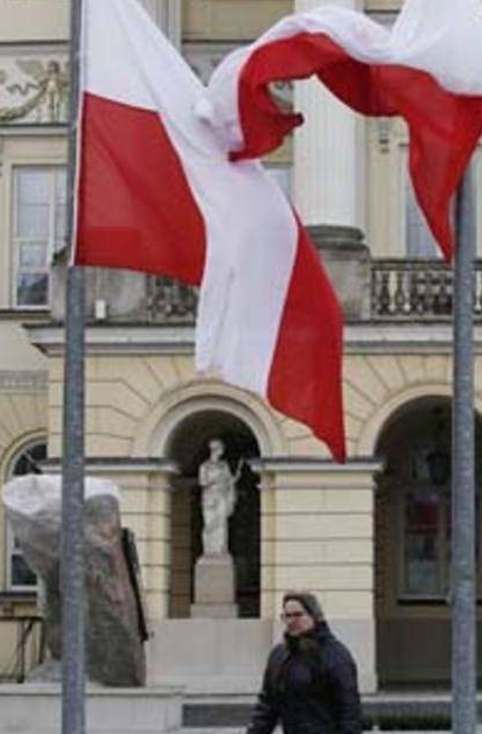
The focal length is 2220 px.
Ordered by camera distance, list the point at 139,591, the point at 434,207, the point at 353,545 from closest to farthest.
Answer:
1. the point at 434,207
2. the point at 139,591
3. the point at 353,545

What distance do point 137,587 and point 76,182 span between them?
9.68 meters

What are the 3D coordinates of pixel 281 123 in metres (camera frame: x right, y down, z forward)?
(0.30, -1.81, 16.46)

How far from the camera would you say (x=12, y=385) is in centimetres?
4154

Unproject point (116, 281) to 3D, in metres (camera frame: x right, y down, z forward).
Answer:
(-2.06, -1.41, 36.62)

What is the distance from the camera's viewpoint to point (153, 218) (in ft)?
53.8

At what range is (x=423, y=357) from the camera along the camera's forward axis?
1423 inches

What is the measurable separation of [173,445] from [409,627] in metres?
6.20

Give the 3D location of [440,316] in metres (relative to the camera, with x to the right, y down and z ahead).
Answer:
(3.26, -0.82, 36.18)

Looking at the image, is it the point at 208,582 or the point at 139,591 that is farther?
the point at 208,582

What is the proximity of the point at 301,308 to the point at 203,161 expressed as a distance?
4.33 ft

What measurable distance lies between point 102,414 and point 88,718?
12220 mm

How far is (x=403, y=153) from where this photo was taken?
41.1 m

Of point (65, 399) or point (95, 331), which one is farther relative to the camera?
point (95, 331)

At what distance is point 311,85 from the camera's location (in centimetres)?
3732

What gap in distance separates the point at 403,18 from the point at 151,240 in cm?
254

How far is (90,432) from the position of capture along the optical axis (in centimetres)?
3638

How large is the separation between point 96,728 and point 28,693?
85 centimetres

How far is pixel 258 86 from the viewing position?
16.2m

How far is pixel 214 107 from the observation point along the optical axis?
1634cm

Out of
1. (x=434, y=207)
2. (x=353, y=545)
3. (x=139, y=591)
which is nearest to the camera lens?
(x=434, y=207)

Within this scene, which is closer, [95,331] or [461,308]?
[461,308]

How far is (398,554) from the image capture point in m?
40.6
